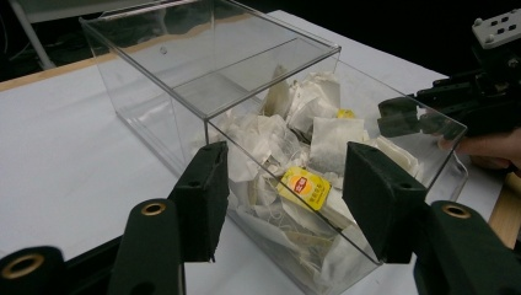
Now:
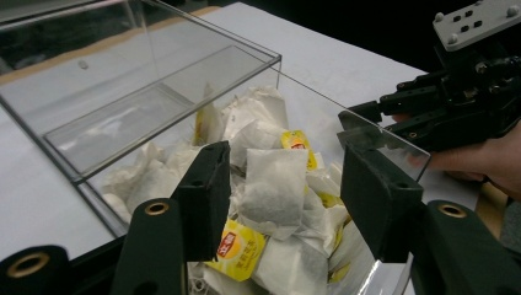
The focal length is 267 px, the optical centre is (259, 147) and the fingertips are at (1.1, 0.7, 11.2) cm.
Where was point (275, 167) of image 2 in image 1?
[336, 132]
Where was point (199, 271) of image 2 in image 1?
[276, 205]
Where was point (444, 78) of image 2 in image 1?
[478, 75]
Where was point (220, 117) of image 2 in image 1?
[288, 93]
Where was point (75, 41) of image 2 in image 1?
[162, 29]
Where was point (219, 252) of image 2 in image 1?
[295, 190]
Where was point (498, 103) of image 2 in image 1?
out of view
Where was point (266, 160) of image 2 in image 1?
[328, 126]
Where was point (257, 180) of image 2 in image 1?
[321, 141]
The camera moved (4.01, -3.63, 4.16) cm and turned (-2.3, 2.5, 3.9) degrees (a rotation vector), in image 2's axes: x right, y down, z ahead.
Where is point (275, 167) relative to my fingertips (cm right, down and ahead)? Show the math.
Match in image 1: (336, 132)
Lens distortion: small
Corrected for the turn = (336, 132) rotated by (2.3, -2.5, -3.9) degrees = (322, 117)
Disparity in y = 117 - 167 = -50 px
Pixels from centre = 117 - 147 = -30 px
Depth = (focal length · move down - pixels from centre · move ahead) / disparity = (267 · (-3.63) - (-30) · 4.16) / (-50) = (-969.21 - (-124.8)) / (-50) = -844.41 / (-50) = 16.9 cm
Right of the camera = (x - centre x) · depth / focal length = (275 - 259) · 16.9 / 267 = 1.0 cm
Down from the camera = (y - centre y) · depth / focal length = (167 - 147) · 16.9 / 267 = 1.3 cm
From the fingertips = (right, down, depth) - fingertips = (1.0, 1.3, 16.9) - (1.1, 0.7, 11.2) = (-0.1, 0.6, 5.7) cm
Would closing now pinch that exact spot? no
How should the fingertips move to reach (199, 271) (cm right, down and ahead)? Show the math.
Match in image 1: (276, 205)
Lens distortion: small
Corrected for the turn = (276, 205) rotated by (2.3, -2.5, -3.9) degrees = (268, 193)
Disparity in y = 193 - 271 = -78 px
Pixels from centre = 193 - 147 = 46 px
Depth = (focal length · move down - pixels from centre · move ahead) / disparity = (267 · (-3.63) - 46 · 4.16) / (-78) = (-969.21 - 191.36) / (-78) = -1160.57 / (-78) = 14.9 cm
Right of the camera = (x - centre x) · depth / focal length = (199 - 259) · 14.9 / 267 = -3.3 cm
Down from the camera = (y - centre y) · depth / focal length = (271 - 147) · 14.9 / 267 = 6.9 cm
From the fingertips = (right, down, depth) - fingertips = (-3.3, 6.9, 14.9) - (1.1, 0.7, 11.2) = (-4.4, 6.2, 3.7) cm
Would closing now pinch that exact spot? no
